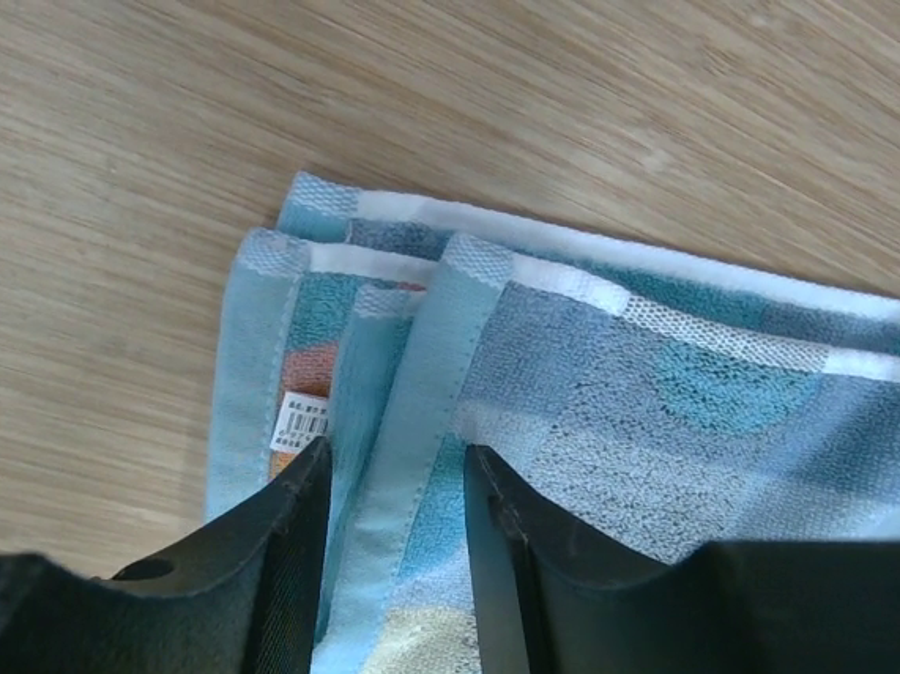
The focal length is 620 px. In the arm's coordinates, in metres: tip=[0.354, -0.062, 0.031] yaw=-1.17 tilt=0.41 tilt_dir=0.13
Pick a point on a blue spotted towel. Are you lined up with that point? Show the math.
Blue spotted towel: pixel (689, 400)
Where the gripper would land: (401, 456)
Gap right in the image ≈ 0.075 m
Gap up in the image ≈ 0.007 m
Image right, in the arm's axes = (cos(yaw), sin(yaw)) = (cos(-1.17), sin(-1.17)) = (0.390, -0.921)
Image up, in the arm's axes = (-sin(yaw), cos(yaw)) = (0.921, 0.390)
Move = gap right × image right + gap up × image up = 0.075 × (0.390, -0.921) + 0.007 × (0.921, 0.390) = (0.036, -0.066) m
New position = tip + move = (0.354, -0.062) + (0.036, -0.066) = (0.390, -0.128) m
Distance to move = √(0.036² + (-0.066)²) = 0.075 m
Lined up (within 0.02 m)? 0.075 ≥ 0.02, so no
